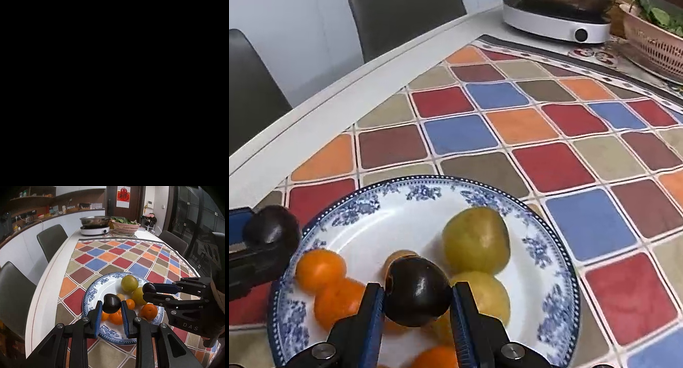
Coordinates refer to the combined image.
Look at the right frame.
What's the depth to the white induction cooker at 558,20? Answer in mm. 532 millimeters
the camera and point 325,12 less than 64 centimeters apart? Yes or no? no
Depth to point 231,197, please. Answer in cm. 28.0 centimeters
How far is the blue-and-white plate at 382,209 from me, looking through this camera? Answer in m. 0.257 meters
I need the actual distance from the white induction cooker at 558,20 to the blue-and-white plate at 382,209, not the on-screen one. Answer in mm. 512 millimeters
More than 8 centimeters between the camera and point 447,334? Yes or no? yes
